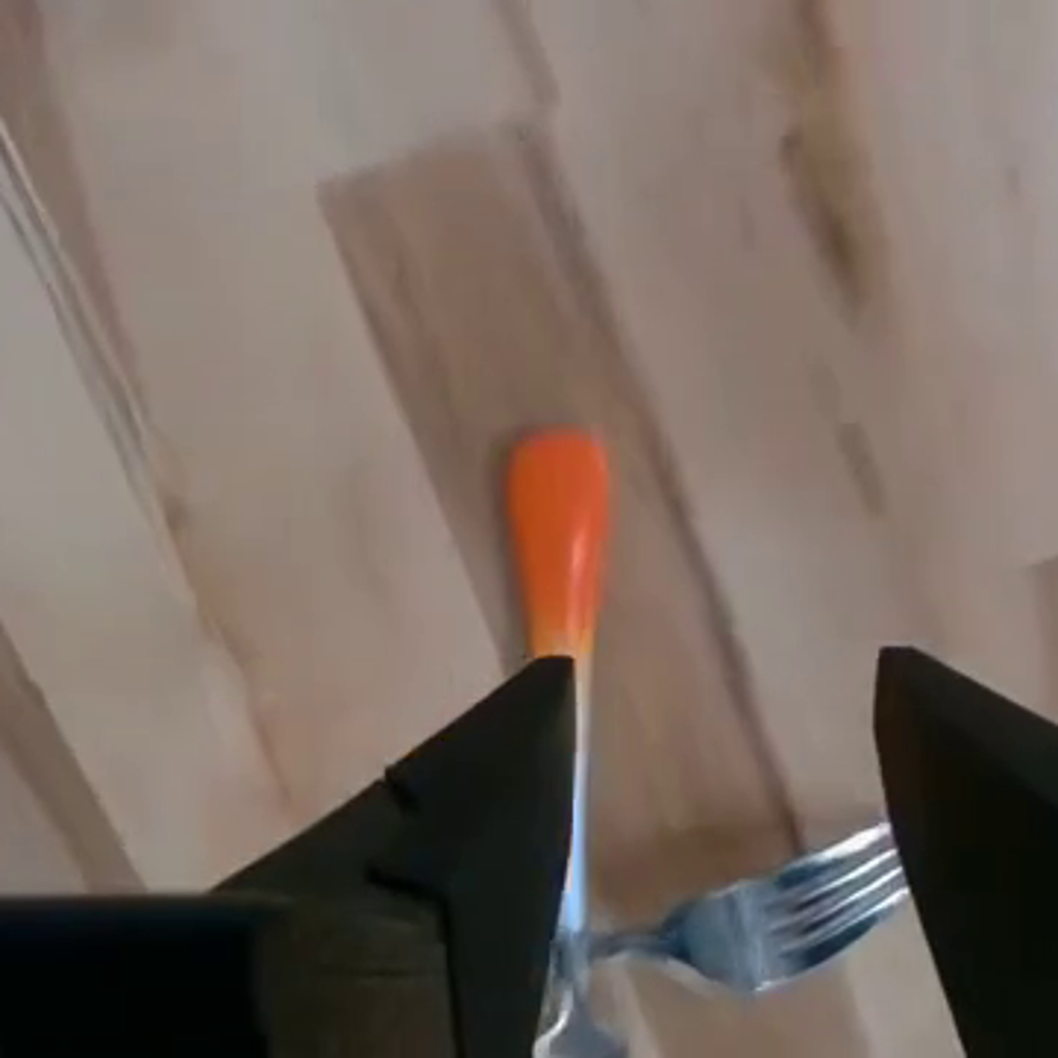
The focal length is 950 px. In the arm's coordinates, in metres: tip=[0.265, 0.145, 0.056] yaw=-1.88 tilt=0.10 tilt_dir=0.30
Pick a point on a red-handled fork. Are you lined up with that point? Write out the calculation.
Red-handled fork: pixel (556, 545)
Going straight down, the gripper lands at: (717, 543)
Error right in the picture ~ -0.027 m
Error up in the picture ~ 0.000 m
Picture right, in the arm's axes = (cos(yaw), sin(yaw)) = (cos(-1.88), sin(-1.88)) = (-0.304, -0.953)
Picture up, in the arm's axes = (-sin(yaw), cos(yaw)) = (0.953, -0.304)
Move = error right * picture right + error up * picture up = -0.027 * (-0.304, -0.953) + 0.000 * (0.953, -0.304) = (0.008, 0.026) m
Target = tip + move = (0.265, 0.145) + (0.008, 0.026) = (0.273, 0.171) m
Length of the move = sqrt(0.008**2 + 0.026**2) = 0.027 m
Lined up (within 0.02 m)? 0.027 >= 0.02, so no
